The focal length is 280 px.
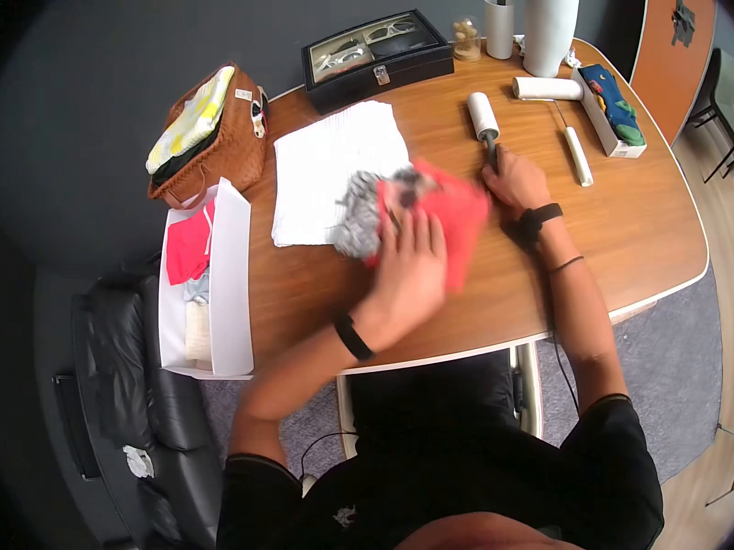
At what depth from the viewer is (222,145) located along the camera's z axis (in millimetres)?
471

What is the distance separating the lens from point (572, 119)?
411 mm

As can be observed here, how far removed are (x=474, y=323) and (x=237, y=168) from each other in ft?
1.91

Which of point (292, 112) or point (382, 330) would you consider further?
point (292, 112)

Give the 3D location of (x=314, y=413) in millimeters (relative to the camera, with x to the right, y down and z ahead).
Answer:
(-264, 679, 1253)

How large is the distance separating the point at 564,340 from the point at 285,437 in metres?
1.44

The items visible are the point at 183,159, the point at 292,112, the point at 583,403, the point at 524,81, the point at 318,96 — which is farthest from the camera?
the point at 292,112

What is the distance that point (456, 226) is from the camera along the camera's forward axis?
1.254 feet

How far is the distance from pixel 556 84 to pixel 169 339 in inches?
40.39

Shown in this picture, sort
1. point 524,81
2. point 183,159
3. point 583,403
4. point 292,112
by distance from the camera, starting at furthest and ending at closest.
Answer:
point 292,112 → point 183,159 → point 524,81 → point 583,403

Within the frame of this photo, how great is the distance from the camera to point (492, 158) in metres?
0.42

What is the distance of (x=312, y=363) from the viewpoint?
0.35 metres

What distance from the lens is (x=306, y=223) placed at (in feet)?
1.63

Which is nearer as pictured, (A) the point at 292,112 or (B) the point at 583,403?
(B) the point at 583,403

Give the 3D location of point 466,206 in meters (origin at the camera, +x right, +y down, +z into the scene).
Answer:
(0.145, -0.101, 0.389)

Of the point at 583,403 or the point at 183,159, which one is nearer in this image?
the point at 583,403

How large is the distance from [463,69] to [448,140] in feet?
0.76

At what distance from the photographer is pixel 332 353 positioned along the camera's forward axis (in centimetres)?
35.1

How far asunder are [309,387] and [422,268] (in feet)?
0.71

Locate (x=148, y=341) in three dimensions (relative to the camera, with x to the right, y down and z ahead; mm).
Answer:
(-1293, 390, 1248)

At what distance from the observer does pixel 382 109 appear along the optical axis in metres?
0.51

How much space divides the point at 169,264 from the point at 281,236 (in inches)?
12.41

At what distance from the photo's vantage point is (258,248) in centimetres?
58.1
